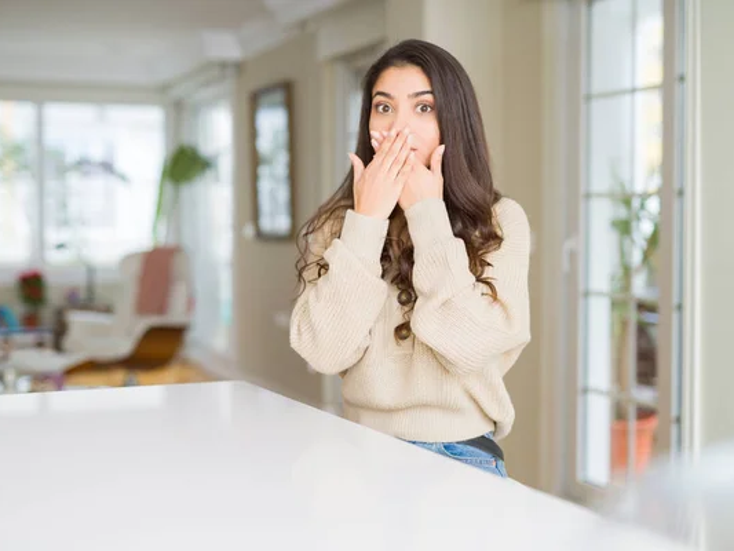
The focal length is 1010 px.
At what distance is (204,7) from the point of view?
6268 millimetres

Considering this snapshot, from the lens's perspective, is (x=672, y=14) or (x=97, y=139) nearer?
(x=672, y=14)

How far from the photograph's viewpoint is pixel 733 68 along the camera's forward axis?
2911 mm

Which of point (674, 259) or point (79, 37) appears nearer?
point (674, 259)

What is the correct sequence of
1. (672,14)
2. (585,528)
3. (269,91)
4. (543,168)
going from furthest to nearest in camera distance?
(269,91), (543,168), (672,14), (585,528)

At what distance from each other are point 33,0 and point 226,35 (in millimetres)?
1443

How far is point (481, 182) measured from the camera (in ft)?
5.29

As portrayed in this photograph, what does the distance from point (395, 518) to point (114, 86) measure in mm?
9163

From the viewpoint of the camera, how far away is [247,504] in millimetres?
842

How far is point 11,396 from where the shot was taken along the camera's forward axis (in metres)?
1.48

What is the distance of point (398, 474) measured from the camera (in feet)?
3.05

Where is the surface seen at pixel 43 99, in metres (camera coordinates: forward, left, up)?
(9.17, 2.92, 1.58)

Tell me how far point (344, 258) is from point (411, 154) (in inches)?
7.4

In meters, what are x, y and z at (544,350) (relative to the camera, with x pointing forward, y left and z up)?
(3.85, -0.68, -0.29)

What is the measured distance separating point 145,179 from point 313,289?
27.6ft

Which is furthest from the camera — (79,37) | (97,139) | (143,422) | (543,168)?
(97,139)

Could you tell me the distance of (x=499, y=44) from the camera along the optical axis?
4.03m

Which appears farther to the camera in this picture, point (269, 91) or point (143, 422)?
point (269, 91)

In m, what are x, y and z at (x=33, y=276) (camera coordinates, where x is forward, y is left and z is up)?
(8.67, 2.84, -0.01)

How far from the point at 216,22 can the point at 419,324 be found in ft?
19.0

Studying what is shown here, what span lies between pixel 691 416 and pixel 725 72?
1048 millimetres

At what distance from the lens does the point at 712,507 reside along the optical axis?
0.51 meters

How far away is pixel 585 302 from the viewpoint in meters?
3.78
